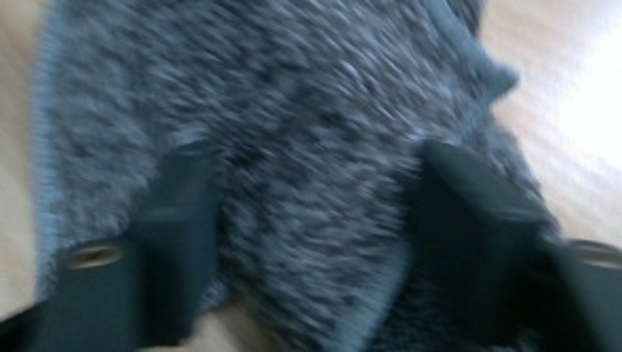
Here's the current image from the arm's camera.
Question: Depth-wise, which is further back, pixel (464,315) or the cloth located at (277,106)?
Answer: The cloth located at (277,106)

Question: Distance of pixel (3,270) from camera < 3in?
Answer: No

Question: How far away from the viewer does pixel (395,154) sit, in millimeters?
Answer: Around 97mm

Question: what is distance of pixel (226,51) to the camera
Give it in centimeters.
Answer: Around 10.5cm

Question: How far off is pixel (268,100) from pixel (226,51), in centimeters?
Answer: Around 1.7cm

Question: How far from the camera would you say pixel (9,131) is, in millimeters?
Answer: Around 128mm

